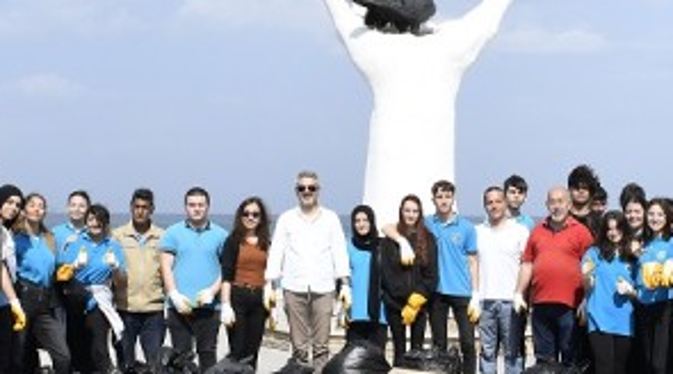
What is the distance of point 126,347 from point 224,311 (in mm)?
747

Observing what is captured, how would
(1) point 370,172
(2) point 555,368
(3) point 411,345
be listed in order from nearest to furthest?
1. (2) point 555,368
2. (3) point 411,345
3. (1) point 370,172

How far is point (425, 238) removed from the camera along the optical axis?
335 inches

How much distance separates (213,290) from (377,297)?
1.08 m

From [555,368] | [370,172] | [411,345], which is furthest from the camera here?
[370,172]

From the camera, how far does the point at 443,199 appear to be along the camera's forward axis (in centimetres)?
874

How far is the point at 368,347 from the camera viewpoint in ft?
26.2

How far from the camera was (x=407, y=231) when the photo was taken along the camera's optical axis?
8.51 m

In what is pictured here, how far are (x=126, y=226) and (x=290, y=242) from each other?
53.3 inches

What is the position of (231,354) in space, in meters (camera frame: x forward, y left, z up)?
(8.59, 0.68, -1.11)

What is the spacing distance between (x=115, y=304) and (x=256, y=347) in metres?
0.98

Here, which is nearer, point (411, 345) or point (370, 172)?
point (411, 345)

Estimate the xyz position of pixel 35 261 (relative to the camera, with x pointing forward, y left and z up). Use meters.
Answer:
(8.11, 1.83, -0.45)

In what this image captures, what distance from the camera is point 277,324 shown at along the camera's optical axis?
14.1 meters

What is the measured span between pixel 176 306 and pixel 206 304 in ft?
0.64

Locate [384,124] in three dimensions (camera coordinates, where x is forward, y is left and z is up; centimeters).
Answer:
(1315, -50, 65)

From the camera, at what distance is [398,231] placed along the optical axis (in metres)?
8.53

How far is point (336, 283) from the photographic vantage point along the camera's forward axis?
344 inches

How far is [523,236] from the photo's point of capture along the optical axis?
8.56 m

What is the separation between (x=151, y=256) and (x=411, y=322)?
5.91 ft

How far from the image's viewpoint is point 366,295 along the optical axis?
858 centimetres

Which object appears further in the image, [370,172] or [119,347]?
[370,172]
